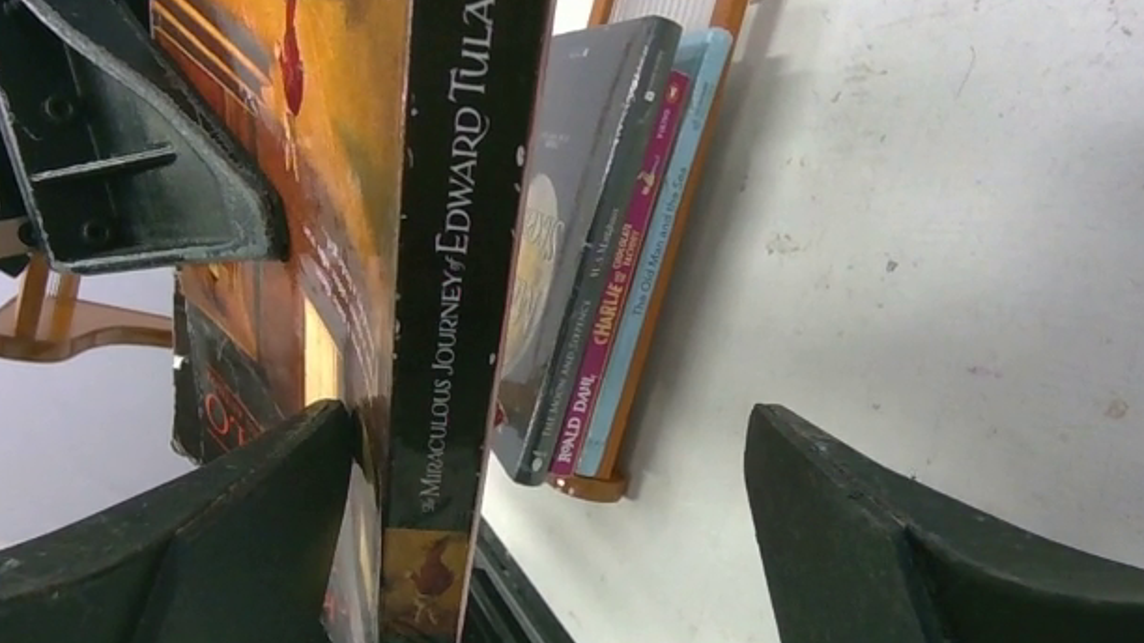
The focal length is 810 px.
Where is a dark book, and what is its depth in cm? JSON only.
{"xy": [612, 58], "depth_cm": 38.0}
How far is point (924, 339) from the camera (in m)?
0.266
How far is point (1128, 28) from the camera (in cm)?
22.4
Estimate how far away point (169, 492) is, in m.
0.095
